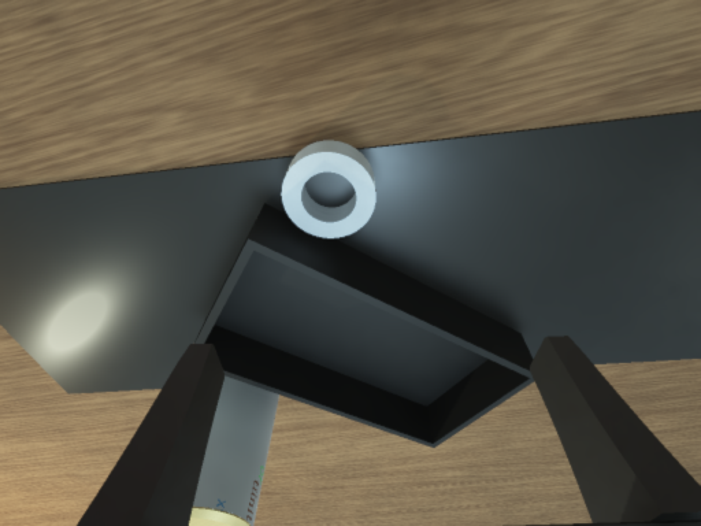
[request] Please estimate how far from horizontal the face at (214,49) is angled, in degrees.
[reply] 0
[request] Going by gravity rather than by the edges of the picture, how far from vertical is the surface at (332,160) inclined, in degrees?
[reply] 89
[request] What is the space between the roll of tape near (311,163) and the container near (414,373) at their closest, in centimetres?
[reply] 0.6
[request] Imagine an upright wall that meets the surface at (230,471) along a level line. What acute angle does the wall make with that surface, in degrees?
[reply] 0
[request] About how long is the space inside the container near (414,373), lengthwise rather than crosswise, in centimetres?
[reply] 21.6
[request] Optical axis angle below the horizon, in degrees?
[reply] 53
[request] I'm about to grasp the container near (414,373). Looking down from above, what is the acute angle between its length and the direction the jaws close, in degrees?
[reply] 31
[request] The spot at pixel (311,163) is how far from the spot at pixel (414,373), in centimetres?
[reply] 21.3
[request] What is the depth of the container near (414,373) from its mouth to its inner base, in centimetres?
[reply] 3.7
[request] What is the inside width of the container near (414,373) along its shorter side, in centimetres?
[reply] 11.3
